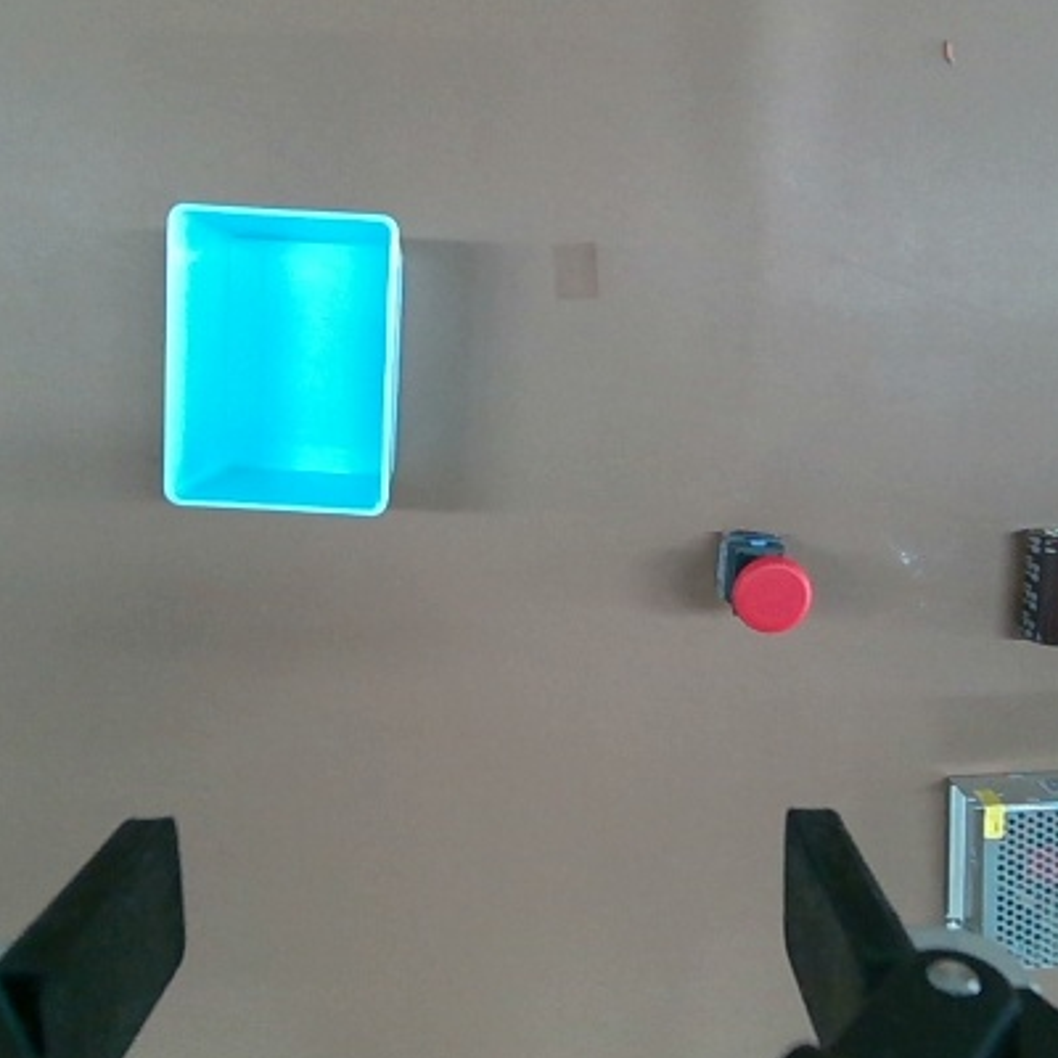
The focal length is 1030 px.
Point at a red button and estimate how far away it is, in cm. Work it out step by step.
Location: (771, 591)
Edges: (731, 595), (810, 595)
Apparent size = 810 − 731 = 79 px
Actual size ≈ 3.9 cm
Distance = focal length × actual size / apparent size = 1030 × 3.9 / 79 = 50.8 cm
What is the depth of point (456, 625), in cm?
57.9
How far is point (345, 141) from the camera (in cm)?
54.5
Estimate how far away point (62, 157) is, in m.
0.544
